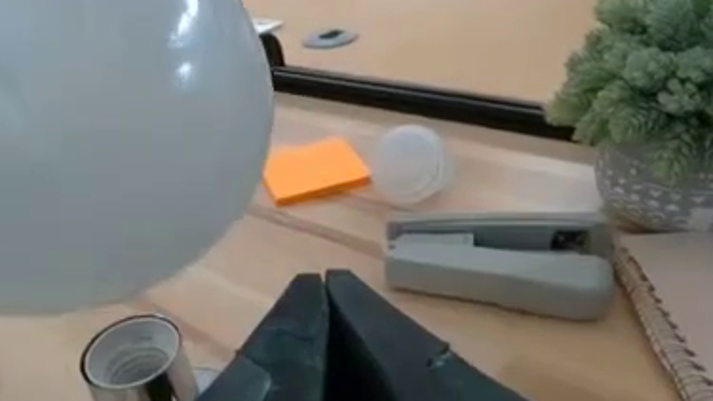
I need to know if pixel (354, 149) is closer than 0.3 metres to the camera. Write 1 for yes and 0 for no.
0
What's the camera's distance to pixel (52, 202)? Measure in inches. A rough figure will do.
That's 4 inches.
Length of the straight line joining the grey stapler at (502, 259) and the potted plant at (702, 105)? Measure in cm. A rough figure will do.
12 centimetres or so.
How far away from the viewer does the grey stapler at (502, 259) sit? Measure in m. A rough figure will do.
About 0.35 metres.
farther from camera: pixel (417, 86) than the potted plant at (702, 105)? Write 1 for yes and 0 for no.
1
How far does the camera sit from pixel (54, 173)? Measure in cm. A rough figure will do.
10 centimetres or so.
